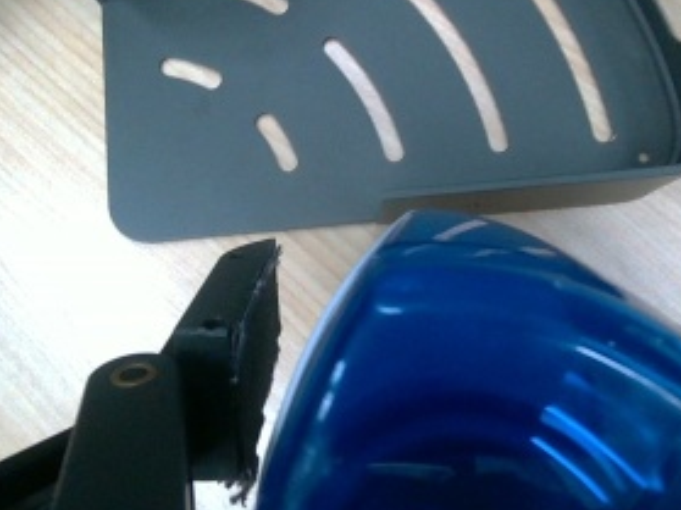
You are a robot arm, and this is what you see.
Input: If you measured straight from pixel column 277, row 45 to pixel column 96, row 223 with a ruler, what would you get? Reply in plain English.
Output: The distance is about 0.100m.
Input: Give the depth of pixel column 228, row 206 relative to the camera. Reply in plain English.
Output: I'd say 0.204m.
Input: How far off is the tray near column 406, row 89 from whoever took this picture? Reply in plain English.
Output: About 0.209m.
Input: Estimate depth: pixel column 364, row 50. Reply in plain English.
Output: Close to 0.211m.
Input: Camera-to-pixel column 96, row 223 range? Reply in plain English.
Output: It's 0.206m away.
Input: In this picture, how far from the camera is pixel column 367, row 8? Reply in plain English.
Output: Pixel column 367, row 8 sits about 0.213m away.
